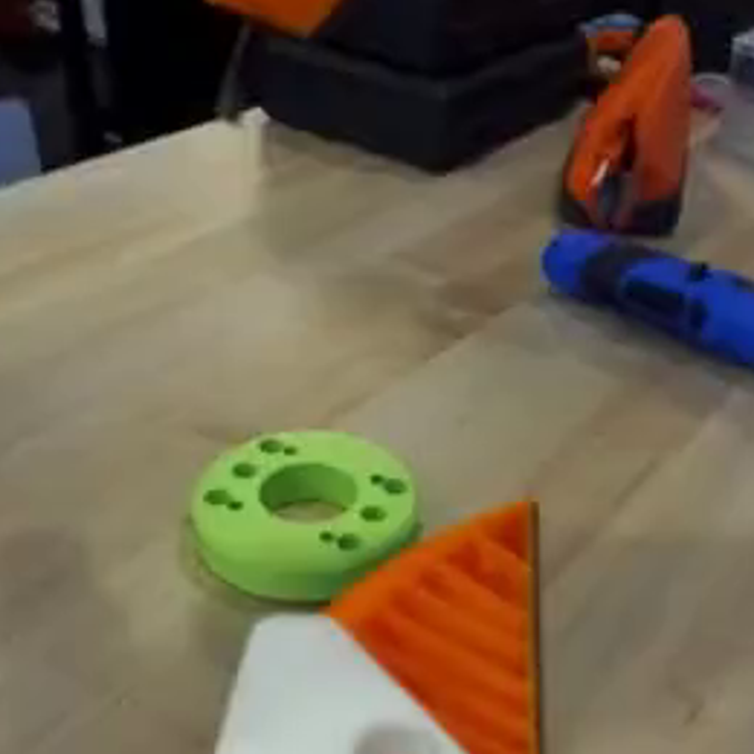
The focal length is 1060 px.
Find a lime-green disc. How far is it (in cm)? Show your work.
Position in the image: (303, 500)
Edges: (194, 526), (416, 507)
Size in pixels = √((416 − 194)² + (526 − 507)²) = 223 px
Actual size ≈ 8.4 cm
Depth = focal length × actual size / size in pixels = 1060 × 8.4 / 223 = 39.9 cm
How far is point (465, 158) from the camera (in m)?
0.763
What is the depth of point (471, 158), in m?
0.768
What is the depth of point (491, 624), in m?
0.165
